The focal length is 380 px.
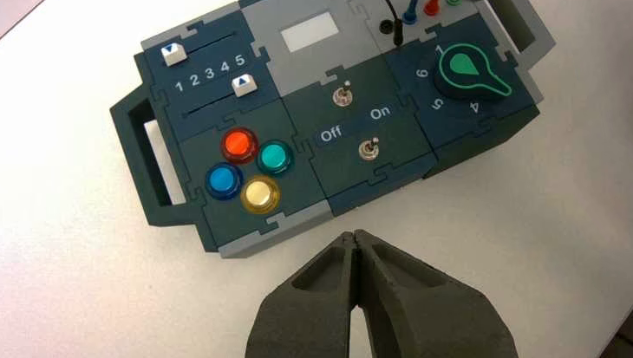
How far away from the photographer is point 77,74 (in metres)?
0.454

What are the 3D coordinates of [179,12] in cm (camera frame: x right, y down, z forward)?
(-16.7, -20.3, 46.1)

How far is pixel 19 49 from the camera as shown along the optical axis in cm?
46.5

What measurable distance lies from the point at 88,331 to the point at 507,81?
18.91 inches

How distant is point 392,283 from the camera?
0.091 m

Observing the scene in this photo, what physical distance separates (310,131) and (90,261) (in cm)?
28.3

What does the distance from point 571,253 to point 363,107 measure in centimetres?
26.8

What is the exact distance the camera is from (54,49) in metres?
0.462

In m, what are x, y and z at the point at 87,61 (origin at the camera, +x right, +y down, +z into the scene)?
(-0.274, -0.141, 0.456)

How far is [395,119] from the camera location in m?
0.326

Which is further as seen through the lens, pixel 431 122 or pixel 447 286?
pixel 431 122

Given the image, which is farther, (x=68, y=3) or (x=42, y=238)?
(x=68, y=3)

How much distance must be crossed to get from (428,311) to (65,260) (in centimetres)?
45.0

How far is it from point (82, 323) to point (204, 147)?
0.790 ft

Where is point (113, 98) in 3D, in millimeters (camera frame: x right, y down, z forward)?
(-237, -94, 445)

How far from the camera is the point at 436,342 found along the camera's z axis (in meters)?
0.069

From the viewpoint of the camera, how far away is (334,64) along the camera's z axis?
341 millimetres

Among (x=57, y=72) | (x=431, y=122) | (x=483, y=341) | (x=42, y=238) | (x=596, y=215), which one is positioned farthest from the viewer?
(x=57, y=72)

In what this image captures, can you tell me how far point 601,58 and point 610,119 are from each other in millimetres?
73

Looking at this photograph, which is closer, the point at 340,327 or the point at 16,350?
the point at 340,327

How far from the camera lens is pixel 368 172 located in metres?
0.320

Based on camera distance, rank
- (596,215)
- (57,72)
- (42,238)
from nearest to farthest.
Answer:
1. (596,215)
2. (42,238)
3. (57,72)

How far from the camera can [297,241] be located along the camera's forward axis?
398 mm
